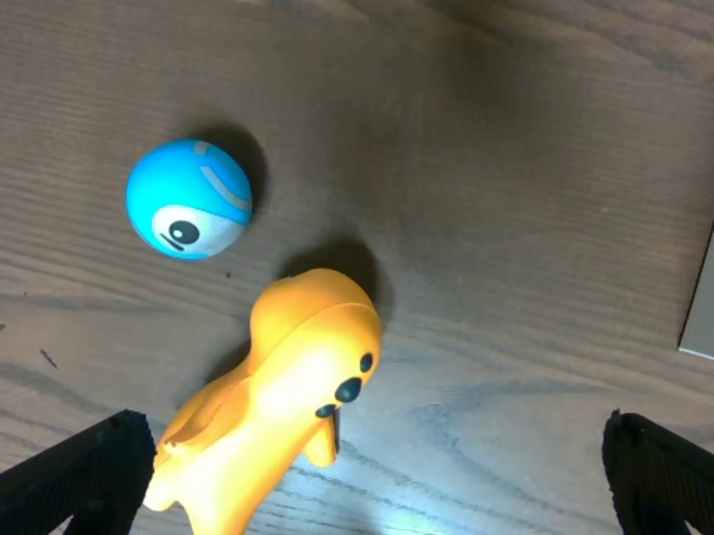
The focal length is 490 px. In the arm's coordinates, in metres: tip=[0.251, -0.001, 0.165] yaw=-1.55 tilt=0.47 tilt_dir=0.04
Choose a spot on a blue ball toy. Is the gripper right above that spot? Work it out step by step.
Blue ball toy: pixel (188, 199)
Going straight down, the gripper lands at: (373, 348)
Offset right in the image ≈ -0.084 m
Offset up in the image ≈ 0.066 m
Image right, in the arm's axes = (cos(yaw), sin(yaw)) = (cos(-1.55), sin(-1.55)) = (0.021, -1.000)
Image up, in the arm's axes = (-sin(yaw), cos(yaw)) = (1.000, 0.021)
Move = offset right × image right + offset up × image up = -0.084 × (0.021, -1.000) + 0.066 × (1.000, 0.021) = (0.064, 0.085) m
Goal = tip + move = (0.251, -0.001) + (0.064, 0.085) = (0.315, 0.084) m
Distance to move = √(0.064² + 0.085²) = 0.106 m
Lined up (within 0.02 m)? 0.106 ≥ 0.02, so no
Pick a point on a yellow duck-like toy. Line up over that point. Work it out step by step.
Yellow duck-like toy: pixel (258, 418)
Going straight down, the gripper lands at: (373, 348)
Offset right in the image ≈ -0.050 m
Offset up in the image ≈ -0.029 m
Image right, in the arm's axes = (cos(yaw), sin(yaw)) = (cos(-1.55), sin(-1.55)) = (0.021, -1.000)
Image up, in the arm's axes = (-sin(yaw), cos(yaw)) = (1.000, 0.021)
Move = offset right × image right + offset up × image up = -0.050 × (0.021, -1.000) + (-0.029) × (1.000, 0.021) = (-0.030, 0.049) m
Goal = tip + move = (0.251, -0.001) + (-0.030, 0.049) = (0.221, 0.048) m
Distance to move = √((-0.030)² + 0.049²) = 0.057 m
Lined up to begin with (within 0.02 m)? 0.057 ≥ 0.02, so no
